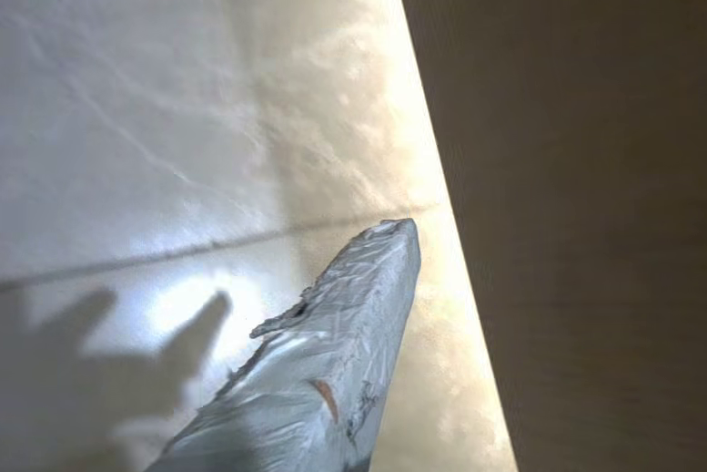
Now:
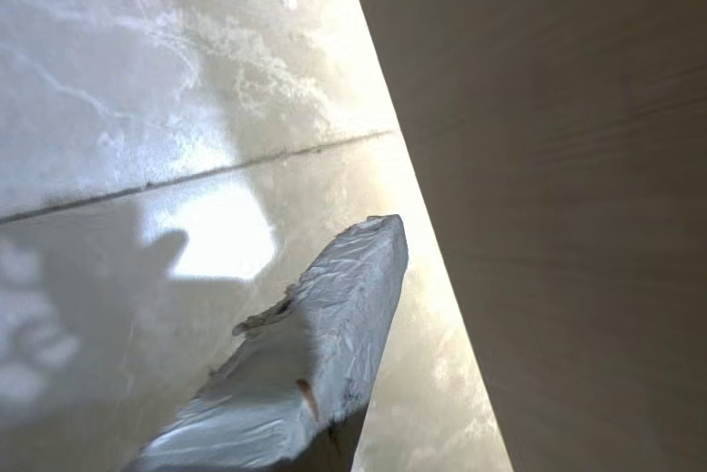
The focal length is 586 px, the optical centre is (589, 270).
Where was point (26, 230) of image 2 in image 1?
[109, 278]
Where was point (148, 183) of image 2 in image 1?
[213, 242]
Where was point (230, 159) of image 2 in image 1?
[281, 226]
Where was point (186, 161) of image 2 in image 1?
[246, 226]
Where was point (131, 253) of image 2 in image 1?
hidden
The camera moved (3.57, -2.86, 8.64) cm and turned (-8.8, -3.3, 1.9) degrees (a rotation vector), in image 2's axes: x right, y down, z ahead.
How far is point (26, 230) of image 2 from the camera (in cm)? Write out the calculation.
Same point in image 1: (109, 278)
Lens distortion: too large to triangulate
Depth ~ 43.1 cm
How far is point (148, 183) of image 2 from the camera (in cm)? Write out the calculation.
Same point in image 1: (213, 242)
Lens distortion: too large to triangulate
Depth ~ 47.6 cm
